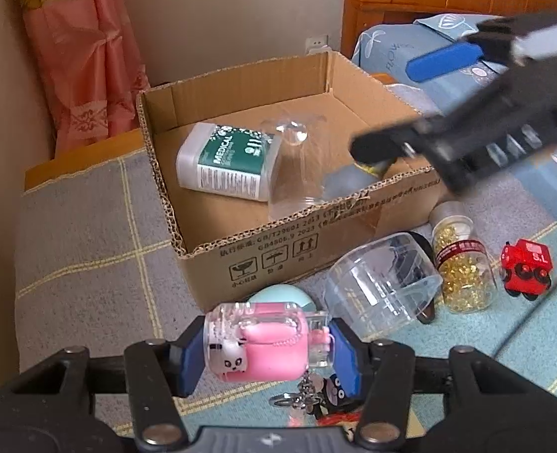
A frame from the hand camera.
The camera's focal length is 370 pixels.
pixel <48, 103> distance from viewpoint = 734 millimeters
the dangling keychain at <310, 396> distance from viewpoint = 233 millimeters
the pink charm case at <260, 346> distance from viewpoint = 132 millimeters
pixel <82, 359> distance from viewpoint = 85 millimeters
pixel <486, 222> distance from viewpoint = 347 millimeters
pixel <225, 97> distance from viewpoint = 426 millimeters
